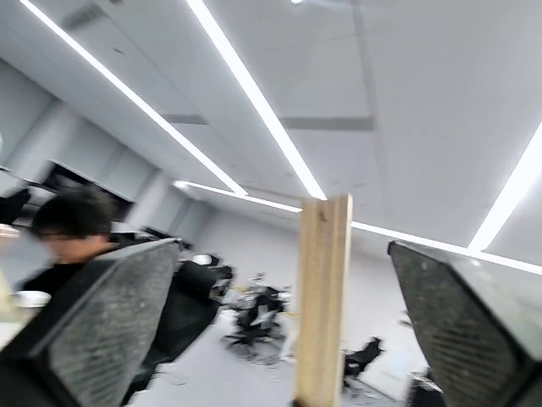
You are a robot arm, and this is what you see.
Judge whether the point at (441, 69) lies more than 0.7 metres away from the camera. Write 1 for yes and 0 for no.
1
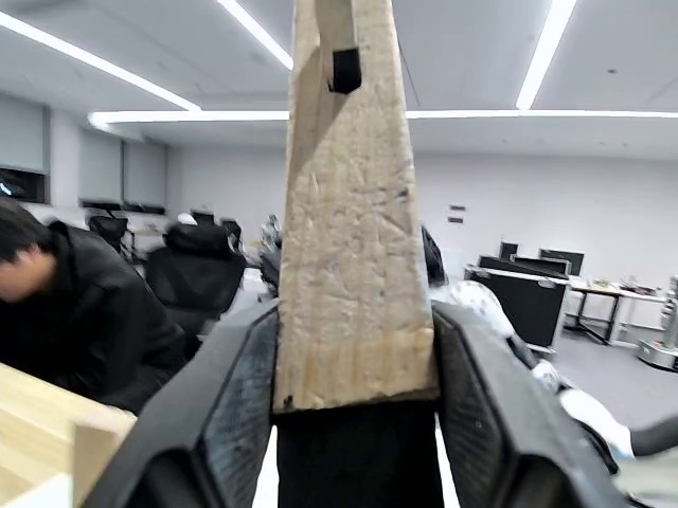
Judge whether the point at (463, 415) lies more than 0.1 metres away from the camera. Write 1 for yes and 0 for no.
0
